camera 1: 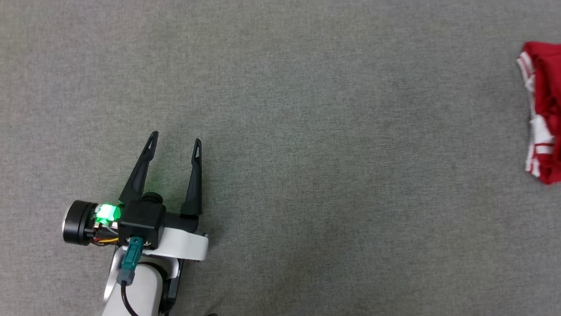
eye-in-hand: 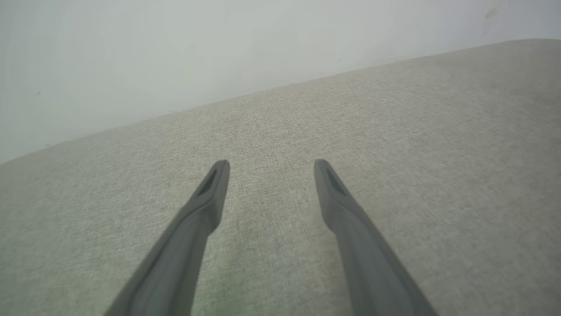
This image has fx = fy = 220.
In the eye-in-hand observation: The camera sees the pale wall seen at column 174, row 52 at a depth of 41 cm.
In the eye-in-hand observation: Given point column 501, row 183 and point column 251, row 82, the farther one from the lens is point column 251, row 82.
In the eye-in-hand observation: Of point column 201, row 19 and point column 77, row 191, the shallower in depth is point column 77, row 191.
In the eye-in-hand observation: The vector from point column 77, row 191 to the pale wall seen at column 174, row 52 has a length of 32 cm.
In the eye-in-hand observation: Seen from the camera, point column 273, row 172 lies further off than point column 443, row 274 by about 7 cm.
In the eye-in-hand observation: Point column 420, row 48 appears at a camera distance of 52 cm.
